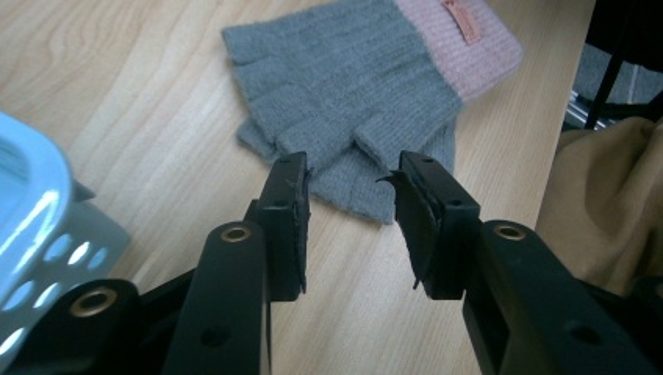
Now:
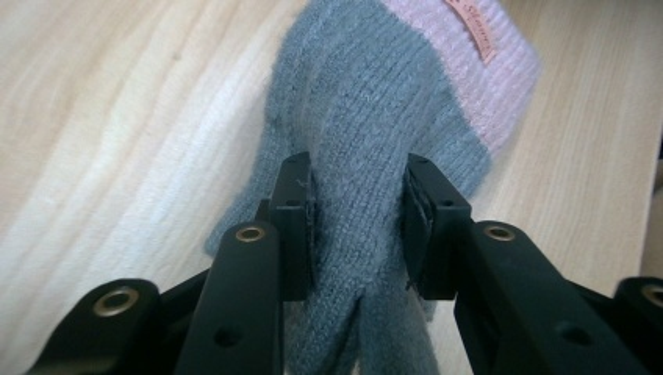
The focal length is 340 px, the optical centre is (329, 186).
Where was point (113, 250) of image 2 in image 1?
[175, 129]
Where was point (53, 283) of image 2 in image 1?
[132, 146]
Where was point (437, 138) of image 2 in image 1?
[412, 67]
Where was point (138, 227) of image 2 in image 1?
[193, 116]
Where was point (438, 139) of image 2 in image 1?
[413, 68]
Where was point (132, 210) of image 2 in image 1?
[188, 104]
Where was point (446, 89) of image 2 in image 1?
[419, 33]
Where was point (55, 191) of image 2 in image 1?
[131, 85]
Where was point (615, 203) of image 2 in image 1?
[537, 136]
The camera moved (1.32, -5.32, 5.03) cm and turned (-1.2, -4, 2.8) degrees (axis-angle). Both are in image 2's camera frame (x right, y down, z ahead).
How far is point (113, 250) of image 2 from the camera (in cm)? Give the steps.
Match in image 1: (175, 129)
Lens distortion: small
Corrected for the turn = (175, 129) rotated by (1.2, 4, -2.8) degrees = (200, 130)
Parallax in y = 130 - 250 = -120 px
Pixels from centre = 130 - 186 = -56 px
Depth = (focal length * move down - pixels from centre * move ahead) / parallax = (340 * (-5.32) - (-56) * 5.03) / (-120) = (-1808.8 - (-281.68)) / (-120) = -1527.12 / (-120) = 12.7 cm
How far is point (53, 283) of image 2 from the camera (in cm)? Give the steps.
Match in image 1: (132, 146)
Lens distortion: small
Corrected for the turn = (132, 146) rotated by (1.2, 4, -2.8) degrees = (160, 149)
Parallax in y = 149 - 283 = -134 px
Pixels from centre = 149 - 186 = -37 px
Depth = (focal length * move down - pixels from centre * move ahead) / parallax = (340 * (-5.32) - (-37) * 5.03) / (-134) = (-1808.8 - (-186.11)) / (-134) = -1622.69 / (-134) = 12.1 cm
